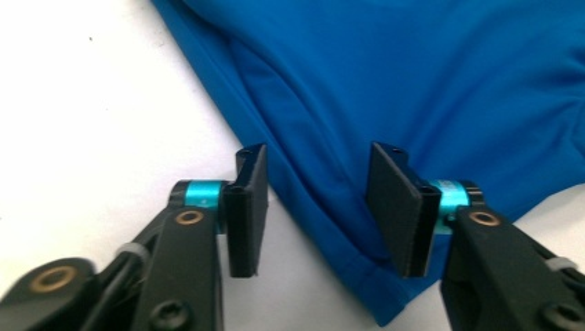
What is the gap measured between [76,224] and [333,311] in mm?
95

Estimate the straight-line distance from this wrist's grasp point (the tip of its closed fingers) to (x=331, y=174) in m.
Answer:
0.008

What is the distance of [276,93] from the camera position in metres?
0.13

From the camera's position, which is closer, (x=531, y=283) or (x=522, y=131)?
(x=531, y=283)

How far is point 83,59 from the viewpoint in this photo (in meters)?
0.14

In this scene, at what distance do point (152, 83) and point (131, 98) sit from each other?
0.039ft

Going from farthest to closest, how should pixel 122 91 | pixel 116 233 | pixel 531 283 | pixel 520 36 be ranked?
pixel 520 36
pixel 122 91
pixel 116 233
pixel 531 283

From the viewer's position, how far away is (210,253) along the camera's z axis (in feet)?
0.20

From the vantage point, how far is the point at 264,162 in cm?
10.0

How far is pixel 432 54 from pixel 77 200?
177mm

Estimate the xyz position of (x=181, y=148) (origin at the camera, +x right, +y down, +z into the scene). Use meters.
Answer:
(-0.045, -0.007, 0.122)

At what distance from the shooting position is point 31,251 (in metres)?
0.10

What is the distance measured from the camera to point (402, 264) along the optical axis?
0.08m

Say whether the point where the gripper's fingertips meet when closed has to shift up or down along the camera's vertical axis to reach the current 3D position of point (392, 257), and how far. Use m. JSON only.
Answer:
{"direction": "down", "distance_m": 0.021}

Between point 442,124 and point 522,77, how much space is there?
0.204ft

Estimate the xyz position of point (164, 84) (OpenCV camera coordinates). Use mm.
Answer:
(-59, -37, 138)

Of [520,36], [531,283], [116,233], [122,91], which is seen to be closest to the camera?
[531,283]

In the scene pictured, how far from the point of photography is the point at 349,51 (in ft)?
0.51

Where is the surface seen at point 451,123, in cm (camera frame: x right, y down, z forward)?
(7.6, -1.9, 14.0)

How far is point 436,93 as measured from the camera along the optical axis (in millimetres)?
149

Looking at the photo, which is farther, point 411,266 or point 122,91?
point 122,91

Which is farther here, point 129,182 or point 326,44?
point 326,44

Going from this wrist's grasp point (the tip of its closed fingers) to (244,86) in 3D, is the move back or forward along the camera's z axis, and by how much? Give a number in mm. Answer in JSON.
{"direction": "forward", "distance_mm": 23}

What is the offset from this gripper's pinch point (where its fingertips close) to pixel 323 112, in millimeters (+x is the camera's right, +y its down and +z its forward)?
(3, -29, 18)

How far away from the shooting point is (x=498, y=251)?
61mm

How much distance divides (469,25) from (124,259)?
197mm

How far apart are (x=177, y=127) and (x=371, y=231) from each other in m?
0.09
